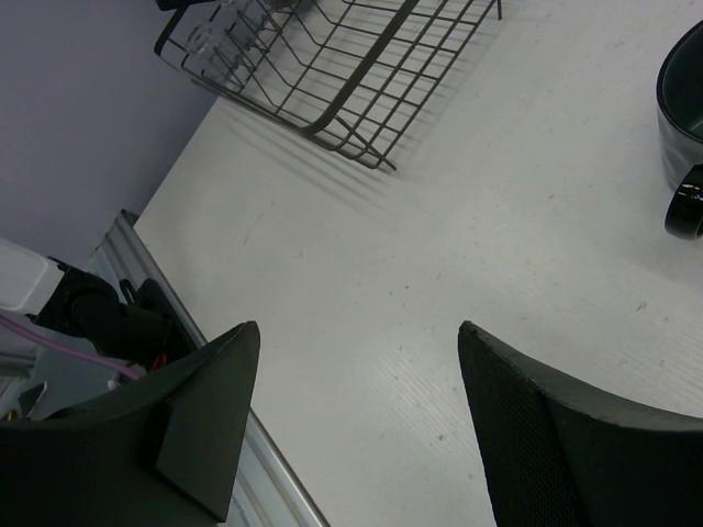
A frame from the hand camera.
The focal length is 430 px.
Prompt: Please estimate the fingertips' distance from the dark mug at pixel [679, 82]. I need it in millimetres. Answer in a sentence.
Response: From the end effector fingertips to the dark mug it is 230 millimeters.

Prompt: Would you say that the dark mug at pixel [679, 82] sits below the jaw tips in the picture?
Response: No.

